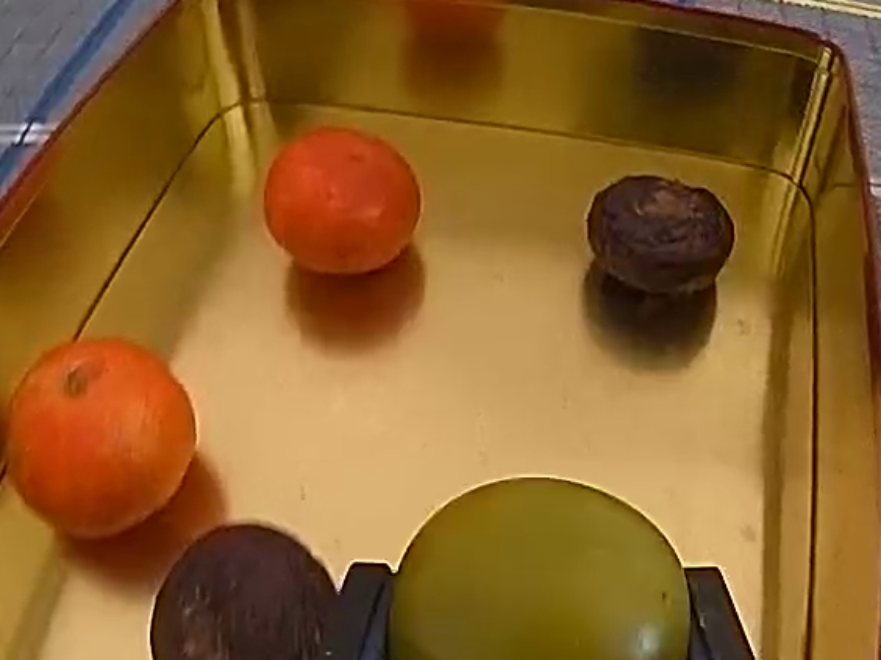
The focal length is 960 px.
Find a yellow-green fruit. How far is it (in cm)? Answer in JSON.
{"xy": [538, 626], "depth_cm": 9.6}
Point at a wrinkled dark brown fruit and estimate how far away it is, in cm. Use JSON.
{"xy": [242, 606], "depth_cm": 15.0}
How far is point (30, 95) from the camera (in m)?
0.286
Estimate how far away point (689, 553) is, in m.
0.190
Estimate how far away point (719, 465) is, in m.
0.204
